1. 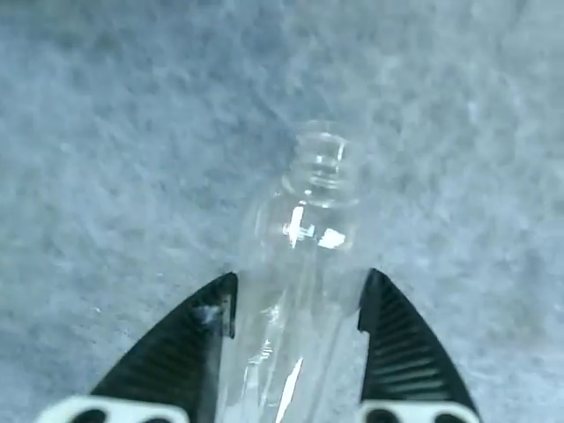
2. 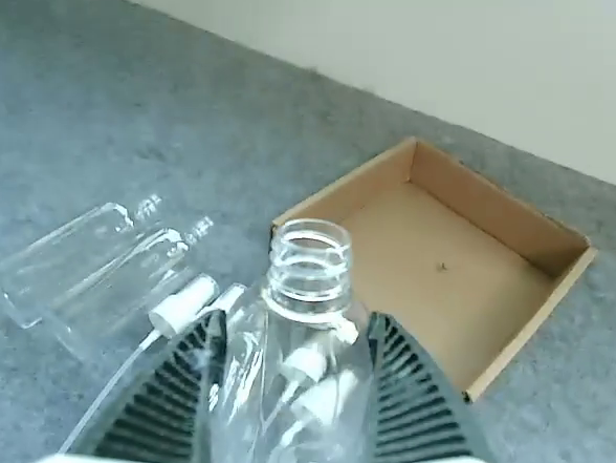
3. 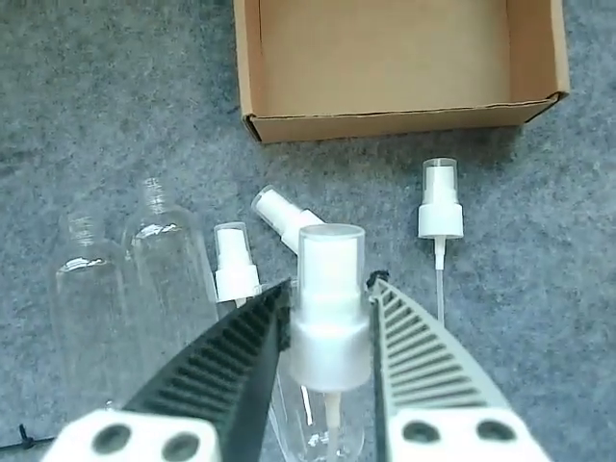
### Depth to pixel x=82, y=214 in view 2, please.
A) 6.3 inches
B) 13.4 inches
B

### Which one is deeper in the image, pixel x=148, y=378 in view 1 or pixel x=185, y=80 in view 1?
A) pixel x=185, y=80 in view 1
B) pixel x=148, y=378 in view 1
A

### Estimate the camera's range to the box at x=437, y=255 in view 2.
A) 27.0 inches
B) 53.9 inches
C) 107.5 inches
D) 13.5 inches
D

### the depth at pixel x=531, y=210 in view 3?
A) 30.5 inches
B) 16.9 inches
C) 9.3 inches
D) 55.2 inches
C

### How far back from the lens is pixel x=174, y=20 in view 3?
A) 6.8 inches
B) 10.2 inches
B

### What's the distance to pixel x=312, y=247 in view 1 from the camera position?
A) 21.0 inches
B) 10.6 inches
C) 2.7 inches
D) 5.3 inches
D

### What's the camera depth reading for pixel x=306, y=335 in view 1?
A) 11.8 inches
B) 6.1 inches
B

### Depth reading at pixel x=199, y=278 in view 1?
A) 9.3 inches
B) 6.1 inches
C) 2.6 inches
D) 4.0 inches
B

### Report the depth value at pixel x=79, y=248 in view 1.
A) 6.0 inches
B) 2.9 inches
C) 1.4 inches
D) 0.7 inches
A

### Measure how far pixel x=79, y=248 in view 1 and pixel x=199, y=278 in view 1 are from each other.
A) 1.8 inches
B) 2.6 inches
A

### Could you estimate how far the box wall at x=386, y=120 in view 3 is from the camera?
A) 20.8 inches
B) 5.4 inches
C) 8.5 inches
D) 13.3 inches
C

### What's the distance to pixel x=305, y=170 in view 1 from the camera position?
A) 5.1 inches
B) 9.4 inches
A

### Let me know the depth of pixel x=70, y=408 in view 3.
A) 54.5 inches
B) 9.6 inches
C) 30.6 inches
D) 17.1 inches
B

